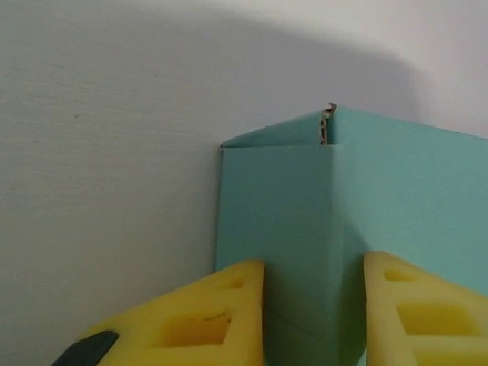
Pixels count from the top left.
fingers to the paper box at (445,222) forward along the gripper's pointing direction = 2.4 centimetres
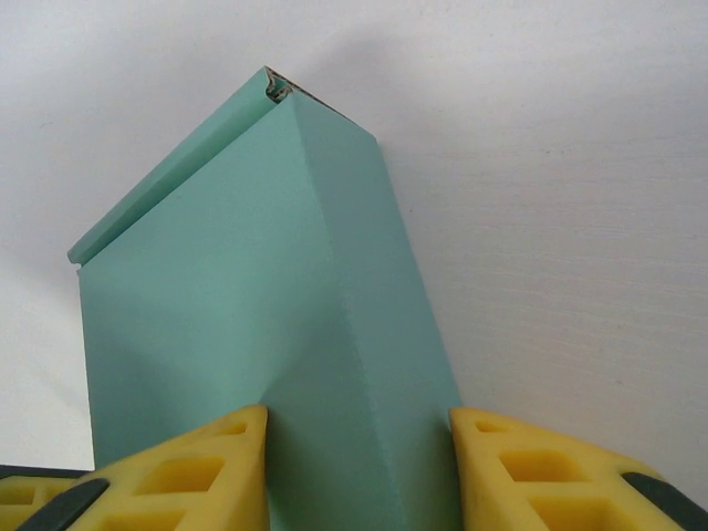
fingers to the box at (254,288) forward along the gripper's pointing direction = 1.2 centimetres
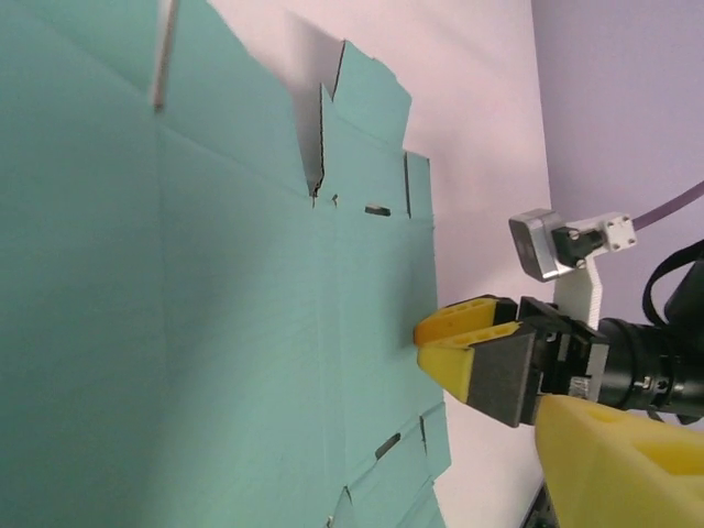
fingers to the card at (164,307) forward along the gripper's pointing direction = 7.2 centimetres
